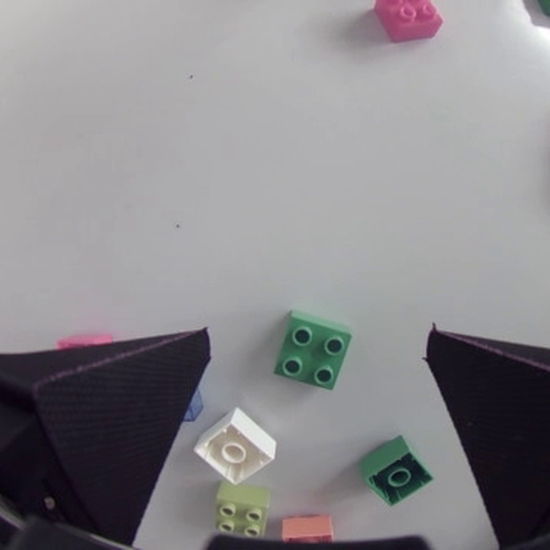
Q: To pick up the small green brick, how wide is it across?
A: about 3.0 centimetres
